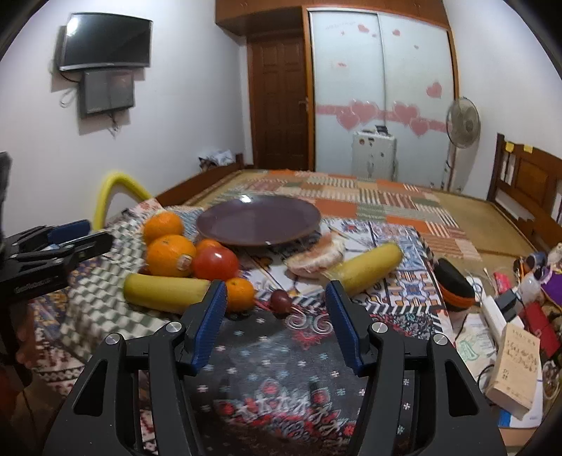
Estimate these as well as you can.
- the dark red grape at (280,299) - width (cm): 2.3
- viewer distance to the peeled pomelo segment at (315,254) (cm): 24.2
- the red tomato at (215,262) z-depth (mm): 205
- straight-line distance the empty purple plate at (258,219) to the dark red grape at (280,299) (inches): 7.4
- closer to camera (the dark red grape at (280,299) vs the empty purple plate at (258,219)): dark red grape
